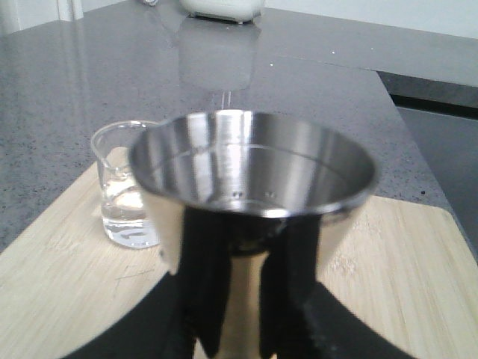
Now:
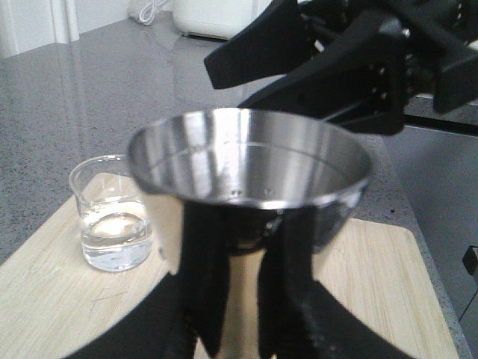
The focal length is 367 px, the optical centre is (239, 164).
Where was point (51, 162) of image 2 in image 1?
[62, 137]
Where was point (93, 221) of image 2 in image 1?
[115, 192]
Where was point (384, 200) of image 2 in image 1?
[413, 181]
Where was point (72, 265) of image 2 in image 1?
[91, 241]
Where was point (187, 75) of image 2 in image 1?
[197, 55]
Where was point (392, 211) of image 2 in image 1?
[422, 192]
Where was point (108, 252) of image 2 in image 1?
[131, 227]
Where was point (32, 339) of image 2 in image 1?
[52, 319]
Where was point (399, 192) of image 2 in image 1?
[428, 174]
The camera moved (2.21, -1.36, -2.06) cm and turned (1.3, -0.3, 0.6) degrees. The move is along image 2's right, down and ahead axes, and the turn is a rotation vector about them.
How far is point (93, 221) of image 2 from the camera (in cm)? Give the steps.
Same point in image 1: (115, 192)
Lens distortion: small
With the camera's turn undone = (115, 192) rotated by (-1.3, 0.3, -0.6) degrees = (117, 202)
Parallax in x = 117 - 93 = 24 px
Pixels from centre = 117 - 239 = -122 px
Depth = (focal length × move right - pixels from centre × move ahead) / parallax = (367 × 2.21 - (-122) × (-2.06)) / 24 = (811.07 - 251.32) / 24 = 559.75 / 24 = 23.3 cm
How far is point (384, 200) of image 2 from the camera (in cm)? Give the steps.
Same point in image 1: (413, 181)
Lens distortion: small
With the camera's turn undone = (413, 181) rotated by (-1.3, 0.3, -0.6) degrees = (416, 188)
Parallax in x = 416 - 384 = 32 px
Pixels from centre = 416 - 239 = 177 px
Depth = (focal length × move right - pixels from centre × move ahead) / parallax = (367 × 2.21 - 177 × (-2.06)) / 32 = (811.07 - (-364.62)) / 32 = 1175.69 / 32 = 36.7 cm
